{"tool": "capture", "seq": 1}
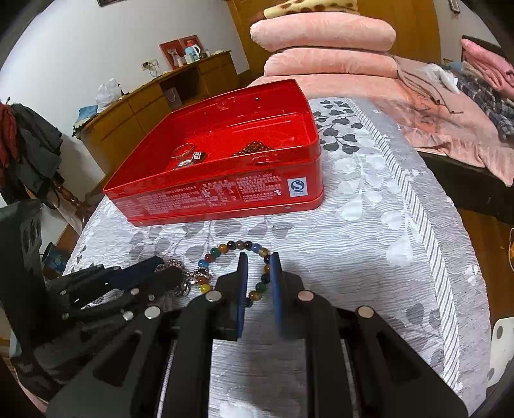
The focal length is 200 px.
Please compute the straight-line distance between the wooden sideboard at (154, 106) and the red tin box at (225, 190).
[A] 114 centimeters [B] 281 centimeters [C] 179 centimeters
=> C
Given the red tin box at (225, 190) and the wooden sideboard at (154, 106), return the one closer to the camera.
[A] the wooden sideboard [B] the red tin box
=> B
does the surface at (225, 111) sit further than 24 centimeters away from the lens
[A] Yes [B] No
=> A
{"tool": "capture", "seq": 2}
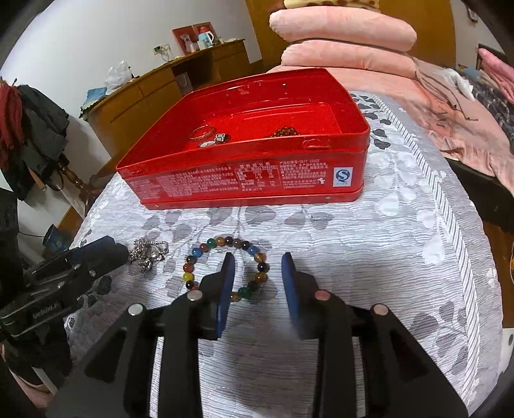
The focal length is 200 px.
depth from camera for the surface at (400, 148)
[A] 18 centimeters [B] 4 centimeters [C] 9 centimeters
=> A
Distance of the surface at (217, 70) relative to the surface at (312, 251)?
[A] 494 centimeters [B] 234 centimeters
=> B
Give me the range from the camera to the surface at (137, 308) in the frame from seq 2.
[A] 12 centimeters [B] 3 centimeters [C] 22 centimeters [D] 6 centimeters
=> D
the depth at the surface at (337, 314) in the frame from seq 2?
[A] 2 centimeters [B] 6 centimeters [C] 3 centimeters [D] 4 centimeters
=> B
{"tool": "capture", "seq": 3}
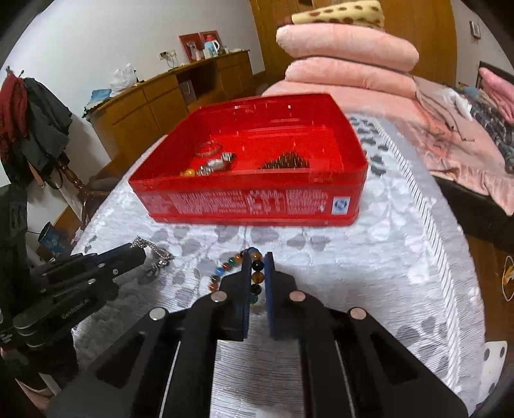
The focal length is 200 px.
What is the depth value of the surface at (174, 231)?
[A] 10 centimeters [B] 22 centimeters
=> B
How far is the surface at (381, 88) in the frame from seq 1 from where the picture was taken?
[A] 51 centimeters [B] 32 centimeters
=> A
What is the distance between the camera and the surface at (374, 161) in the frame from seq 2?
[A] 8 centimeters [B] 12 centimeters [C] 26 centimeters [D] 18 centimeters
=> D
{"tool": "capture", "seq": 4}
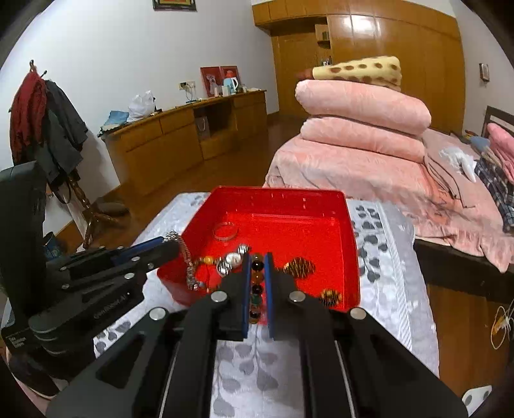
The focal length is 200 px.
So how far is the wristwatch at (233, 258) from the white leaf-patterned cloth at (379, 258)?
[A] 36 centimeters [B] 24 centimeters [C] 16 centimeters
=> B
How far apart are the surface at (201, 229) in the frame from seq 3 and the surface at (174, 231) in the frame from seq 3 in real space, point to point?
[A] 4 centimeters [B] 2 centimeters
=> A
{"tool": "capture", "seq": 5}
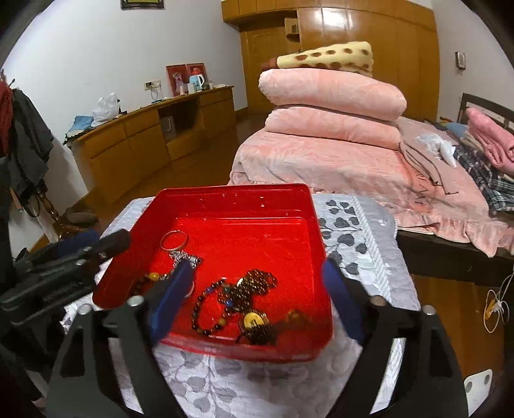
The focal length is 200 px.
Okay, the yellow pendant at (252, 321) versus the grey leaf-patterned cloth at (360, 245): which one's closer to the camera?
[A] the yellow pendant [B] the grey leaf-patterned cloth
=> A
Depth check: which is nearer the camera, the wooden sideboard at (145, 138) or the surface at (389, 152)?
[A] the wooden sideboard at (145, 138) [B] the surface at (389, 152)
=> B
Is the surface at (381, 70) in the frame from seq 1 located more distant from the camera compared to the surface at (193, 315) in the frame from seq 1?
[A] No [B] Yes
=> B
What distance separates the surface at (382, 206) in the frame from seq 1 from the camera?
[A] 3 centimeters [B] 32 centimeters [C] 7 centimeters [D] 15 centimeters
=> D
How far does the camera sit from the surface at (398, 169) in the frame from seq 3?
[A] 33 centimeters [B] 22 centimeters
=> B
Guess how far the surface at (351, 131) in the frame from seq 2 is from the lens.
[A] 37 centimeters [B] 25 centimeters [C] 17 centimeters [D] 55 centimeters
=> C
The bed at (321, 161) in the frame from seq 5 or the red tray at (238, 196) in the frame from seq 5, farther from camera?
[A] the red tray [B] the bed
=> B
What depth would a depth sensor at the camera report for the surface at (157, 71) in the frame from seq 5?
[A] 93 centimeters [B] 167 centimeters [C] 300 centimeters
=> B
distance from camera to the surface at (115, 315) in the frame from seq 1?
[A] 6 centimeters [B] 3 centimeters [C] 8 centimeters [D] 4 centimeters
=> C
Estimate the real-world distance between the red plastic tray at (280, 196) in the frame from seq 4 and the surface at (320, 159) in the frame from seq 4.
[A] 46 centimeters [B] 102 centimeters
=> A
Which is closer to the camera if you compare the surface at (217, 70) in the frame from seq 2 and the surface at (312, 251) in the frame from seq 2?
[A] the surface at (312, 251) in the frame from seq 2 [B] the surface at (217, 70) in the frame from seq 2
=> A
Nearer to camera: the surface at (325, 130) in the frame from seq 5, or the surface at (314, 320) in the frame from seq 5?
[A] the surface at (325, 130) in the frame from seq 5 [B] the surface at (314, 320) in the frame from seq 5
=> B
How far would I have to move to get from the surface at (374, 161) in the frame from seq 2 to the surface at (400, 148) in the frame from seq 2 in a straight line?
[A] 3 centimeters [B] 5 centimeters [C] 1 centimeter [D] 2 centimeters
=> B
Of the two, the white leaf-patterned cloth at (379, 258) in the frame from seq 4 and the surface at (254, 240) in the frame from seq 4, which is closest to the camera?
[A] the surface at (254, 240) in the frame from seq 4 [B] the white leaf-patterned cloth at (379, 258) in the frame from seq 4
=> B
